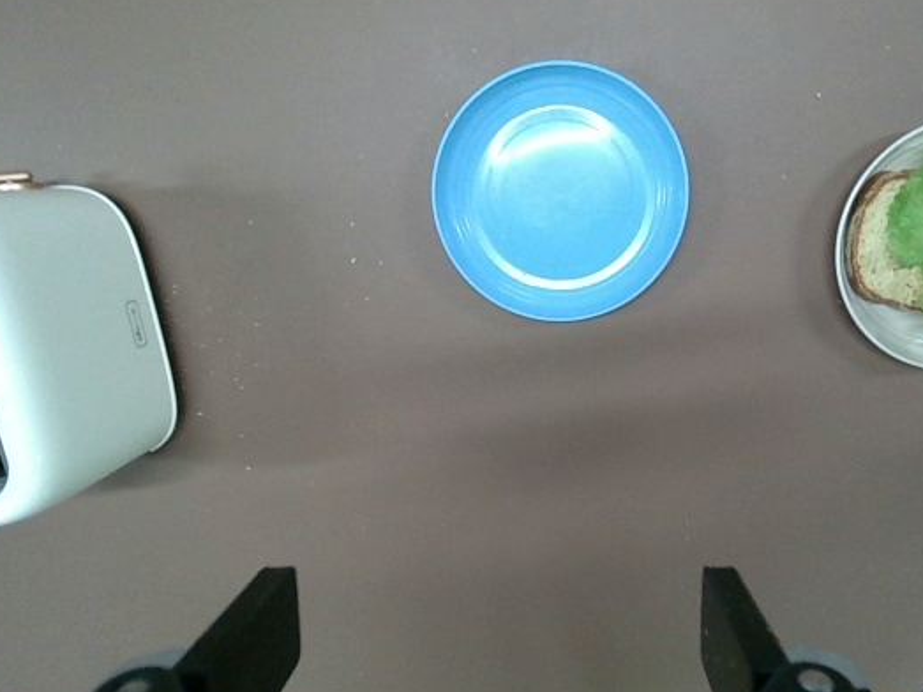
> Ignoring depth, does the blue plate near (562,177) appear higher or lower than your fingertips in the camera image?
Higher.
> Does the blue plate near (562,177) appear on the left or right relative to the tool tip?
Right.
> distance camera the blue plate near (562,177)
54.5 centimeters.
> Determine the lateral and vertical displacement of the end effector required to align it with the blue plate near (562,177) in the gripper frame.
Right by 2.2 centimeters / up by 14.3 centimeters.
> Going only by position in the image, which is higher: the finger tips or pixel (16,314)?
Pixel (16,314).
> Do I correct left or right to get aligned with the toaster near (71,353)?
Left.
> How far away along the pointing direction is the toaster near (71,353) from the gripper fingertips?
31.0 centimeters.
